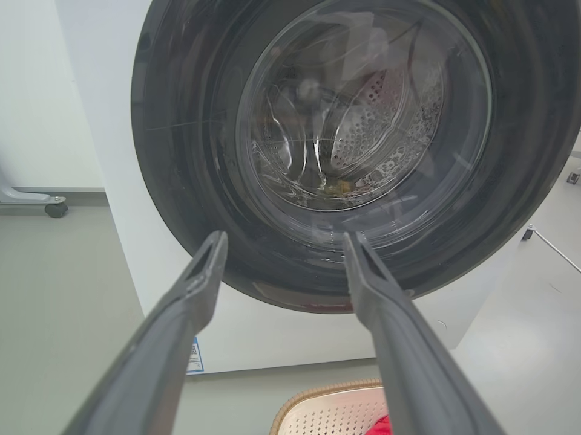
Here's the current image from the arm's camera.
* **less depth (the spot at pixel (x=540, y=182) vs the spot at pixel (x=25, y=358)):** the spot at pixel (x=540, y=182)
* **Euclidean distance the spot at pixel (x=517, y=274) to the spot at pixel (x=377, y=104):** 93 cm
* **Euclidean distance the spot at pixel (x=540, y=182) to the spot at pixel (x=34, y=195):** 128 cm
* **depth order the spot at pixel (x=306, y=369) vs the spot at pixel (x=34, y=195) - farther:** the spot at pixel (x=34, y=195)
